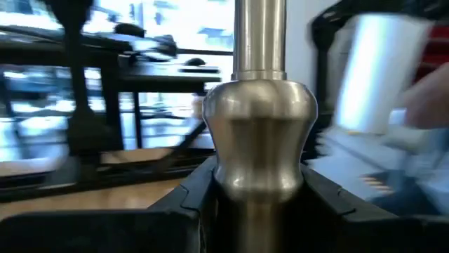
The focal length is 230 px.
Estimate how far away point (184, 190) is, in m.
0.072
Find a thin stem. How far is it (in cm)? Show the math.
Position in the image: (259, 35)
Endpoints: (235, 40), (284, 40)
Span in the image = 284 - 235 = 49 px
Physical span: about 1.6 cm
Depth = focal length * physical span / span in the image = 230 * 1.6 / 49 = 7.5 cm
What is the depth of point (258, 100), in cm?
6.8
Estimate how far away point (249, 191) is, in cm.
7.1
